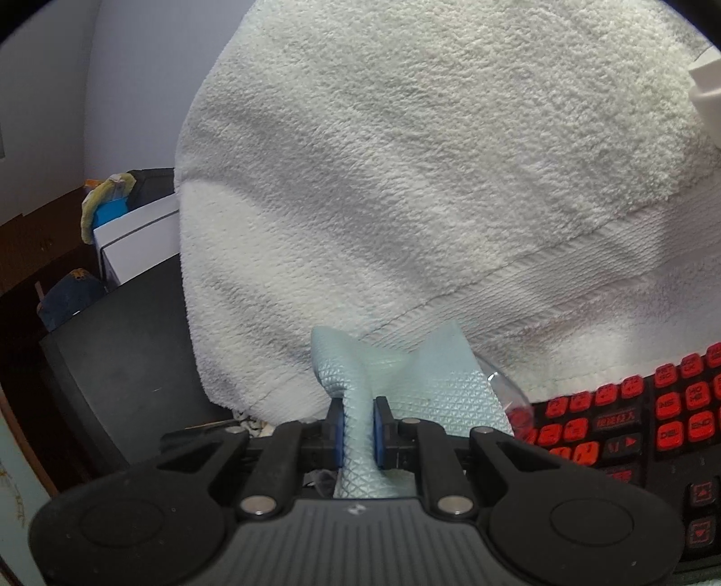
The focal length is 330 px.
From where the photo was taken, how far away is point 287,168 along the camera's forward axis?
25.3 centimetres

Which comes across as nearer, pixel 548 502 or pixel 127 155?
pixel 548 502

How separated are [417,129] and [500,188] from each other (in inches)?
2.61

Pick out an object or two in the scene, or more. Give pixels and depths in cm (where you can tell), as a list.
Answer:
- black keyboard (639, 419)
- cloth (355, 432): 11.4 cm

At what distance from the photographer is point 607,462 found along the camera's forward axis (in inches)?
4.96

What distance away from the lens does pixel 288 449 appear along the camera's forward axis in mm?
78

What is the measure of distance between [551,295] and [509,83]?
144 millimetres

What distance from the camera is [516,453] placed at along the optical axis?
0.246 feet

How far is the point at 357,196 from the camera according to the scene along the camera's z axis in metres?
0.233

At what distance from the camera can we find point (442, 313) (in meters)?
0.245

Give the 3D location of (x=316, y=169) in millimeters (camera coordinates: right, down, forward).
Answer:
(-32, -122, 237)

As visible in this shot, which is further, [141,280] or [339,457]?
[141,280]

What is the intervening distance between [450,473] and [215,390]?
342mm

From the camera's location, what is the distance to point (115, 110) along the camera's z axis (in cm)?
104.0

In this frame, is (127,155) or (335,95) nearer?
(335,95)

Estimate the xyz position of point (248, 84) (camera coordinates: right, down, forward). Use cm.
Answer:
(-9.0, -20.0, 21.2)

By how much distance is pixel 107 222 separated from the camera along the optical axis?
0.463 metres

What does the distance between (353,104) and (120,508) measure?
24.5cm
